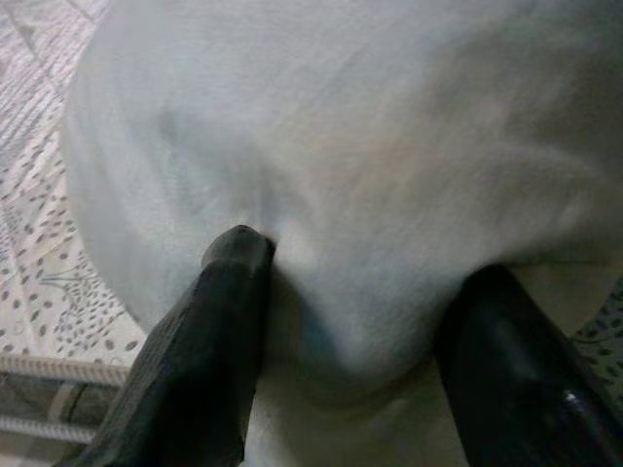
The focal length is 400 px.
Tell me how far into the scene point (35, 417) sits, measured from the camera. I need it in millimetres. 293
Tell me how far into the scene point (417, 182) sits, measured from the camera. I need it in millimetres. 68
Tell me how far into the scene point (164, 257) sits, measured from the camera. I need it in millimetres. 108
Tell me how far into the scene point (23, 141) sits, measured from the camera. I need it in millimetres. 444
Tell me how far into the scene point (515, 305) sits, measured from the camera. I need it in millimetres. 61
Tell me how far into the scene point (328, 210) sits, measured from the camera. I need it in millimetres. 75
